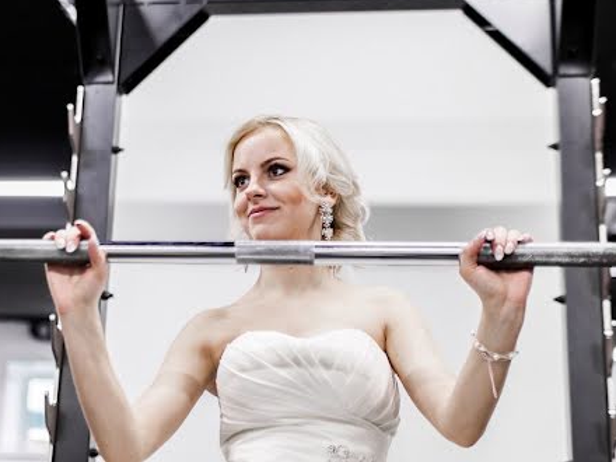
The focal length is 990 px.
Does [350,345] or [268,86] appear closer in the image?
[350,345]

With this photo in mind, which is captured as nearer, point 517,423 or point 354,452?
point 354,452

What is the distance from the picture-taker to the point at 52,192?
7498 mm

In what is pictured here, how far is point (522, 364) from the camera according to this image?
3.08 m

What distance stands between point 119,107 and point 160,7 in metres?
0.35

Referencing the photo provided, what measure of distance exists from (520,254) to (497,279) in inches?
2.5

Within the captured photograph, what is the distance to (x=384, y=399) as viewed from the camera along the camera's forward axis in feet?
6.80

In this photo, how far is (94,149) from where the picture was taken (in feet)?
9.00

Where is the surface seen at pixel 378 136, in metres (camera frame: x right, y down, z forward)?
(0.23, -0.31, 3.30)

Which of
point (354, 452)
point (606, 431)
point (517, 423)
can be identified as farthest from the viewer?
point (517, 423)

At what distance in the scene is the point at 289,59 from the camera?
3.45 meters

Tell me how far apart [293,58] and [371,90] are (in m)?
0.31

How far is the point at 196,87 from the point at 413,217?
86 centimetres

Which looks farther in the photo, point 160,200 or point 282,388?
point 160,200

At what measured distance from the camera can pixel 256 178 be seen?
2313 millimetres

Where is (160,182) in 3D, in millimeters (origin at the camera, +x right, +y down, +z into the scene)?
(-484, -158, 3222)

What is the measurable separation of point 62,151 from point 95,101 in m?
4.19

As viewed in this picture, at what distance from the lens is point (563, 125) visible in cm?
287

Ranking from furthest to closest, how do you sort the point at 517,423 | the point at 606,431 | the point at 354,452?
the point at 517,423 → the point at 606,431 → the point at 354,452

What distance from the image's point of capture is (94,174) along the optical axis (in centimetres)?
270

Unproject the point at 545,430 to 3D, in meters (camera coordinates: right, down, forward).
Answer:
(0.72, 0.61, 3.04)

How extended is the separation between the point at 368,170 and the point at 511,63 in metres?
0.60

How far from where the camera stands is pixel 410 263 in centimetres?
171
